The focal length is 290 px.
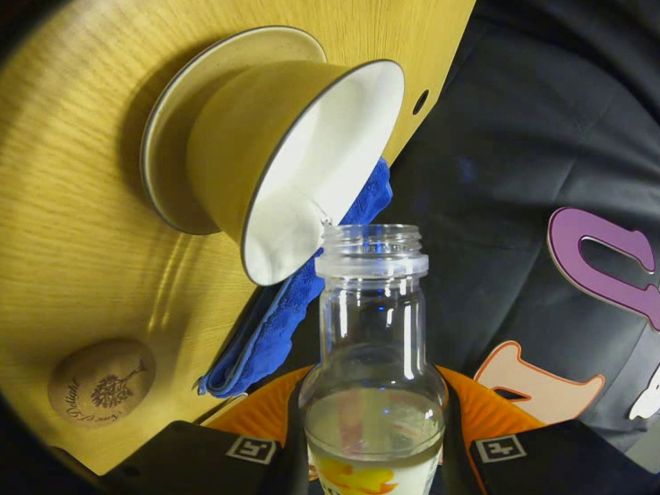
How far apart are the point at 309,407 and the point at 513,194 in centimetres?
54.4

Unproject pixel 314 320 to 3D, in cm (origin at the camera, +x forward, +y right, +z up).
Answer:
(47.8, -2.9, -14.3)

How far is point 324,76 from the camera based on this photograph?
0.251ft

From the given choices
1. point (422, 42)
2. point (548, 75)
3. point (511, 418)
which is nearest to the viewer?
point (511, 418)

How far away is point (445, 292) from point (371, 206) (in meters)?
0.205

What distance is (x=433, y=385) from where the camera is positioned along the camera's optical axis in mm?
95

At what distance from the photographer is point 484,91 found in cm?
43.0

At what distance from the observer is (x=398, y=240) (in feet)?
0.322

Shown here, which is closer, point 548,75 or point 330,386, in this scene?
point 330,386

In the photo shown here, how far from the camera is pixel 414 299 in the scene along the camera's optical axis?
9.8 cm

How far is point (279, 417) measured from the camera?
0.089 meters

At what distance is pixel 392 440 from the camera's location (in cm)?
7.7

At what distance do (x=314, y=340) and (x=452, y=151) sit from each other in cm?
48.0

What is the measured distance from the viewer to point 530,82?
14.63 inches

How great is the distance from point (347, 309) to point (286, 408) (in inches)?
2.12

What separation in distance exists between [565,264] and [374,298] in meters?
0.435

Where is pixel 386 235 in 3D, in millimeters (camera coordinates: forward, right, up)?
(98, 20, 5)

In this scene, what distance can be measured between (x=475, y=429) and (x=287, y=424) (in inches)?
2.61

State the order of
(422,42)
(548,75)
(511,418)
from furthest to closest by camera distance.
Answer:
(548,75) > (422,42) > (511,418)

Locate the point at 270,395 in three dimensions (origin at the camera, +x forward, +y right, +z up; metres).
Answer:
(0.107, -0.028, -0.071)

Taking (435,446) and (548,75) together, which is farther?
(548,75)

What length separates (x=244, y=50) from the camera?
94 mm

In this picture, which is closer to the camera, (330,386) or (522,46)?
(330,386)
